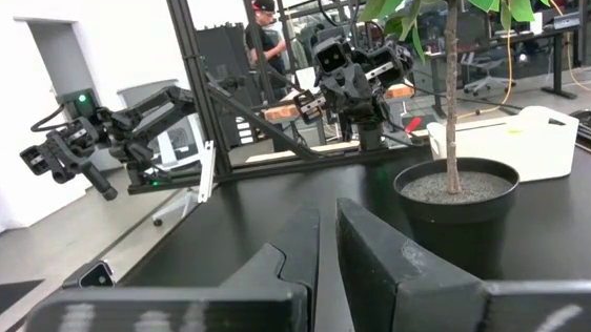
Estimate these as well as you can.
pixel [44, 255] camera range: 2754 mm
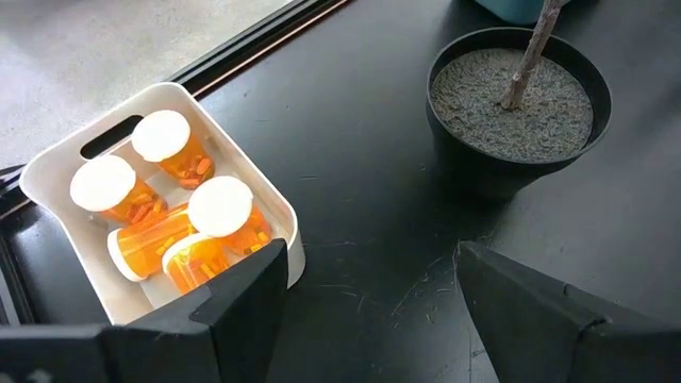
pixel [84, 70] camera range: 1648 mm
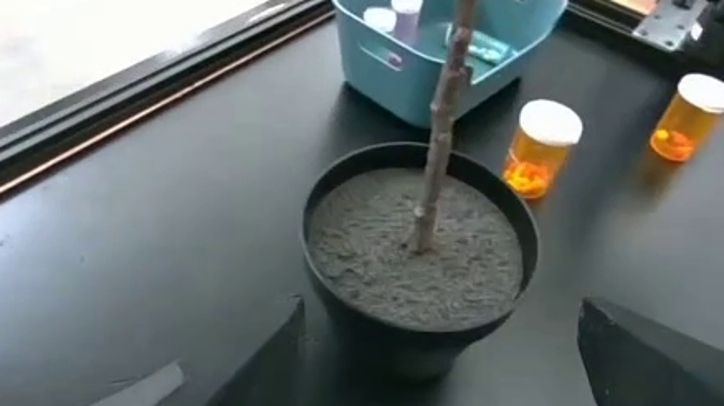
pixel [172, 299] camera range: 336 mm
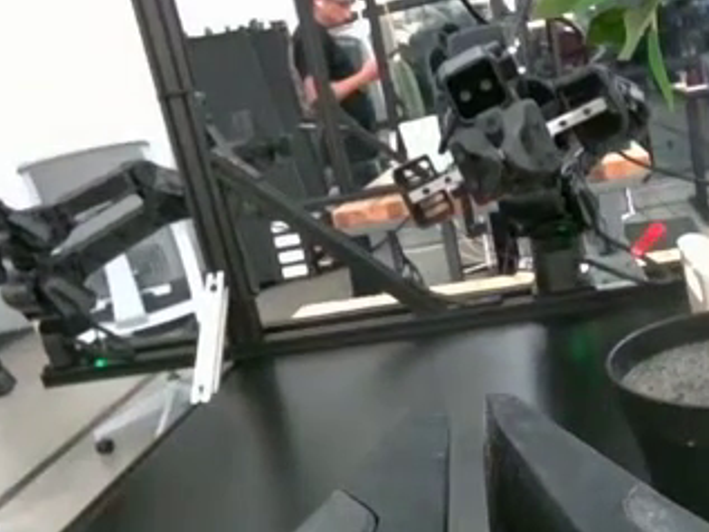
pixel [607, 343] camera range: 639 mm
